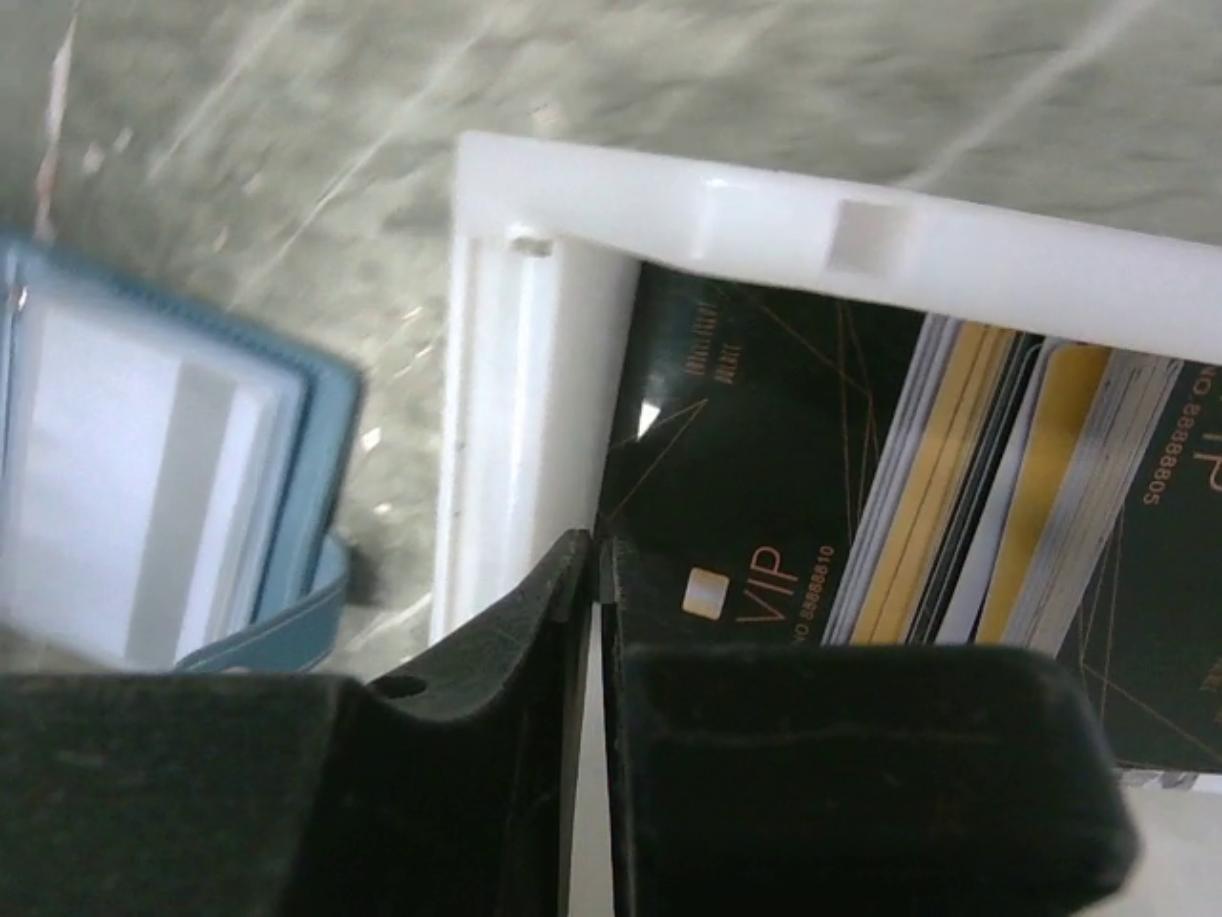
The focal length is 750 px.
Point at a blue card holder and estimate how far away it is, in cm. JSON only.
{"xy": [287, 631], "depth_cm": 16.9}
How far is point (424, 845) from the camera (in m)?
0.045
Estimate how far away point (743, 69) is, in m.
0.137
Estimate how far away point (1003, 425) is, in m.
0.140
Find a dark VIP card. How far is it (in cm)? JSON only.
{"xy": [760, 390], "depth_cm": 14.4}
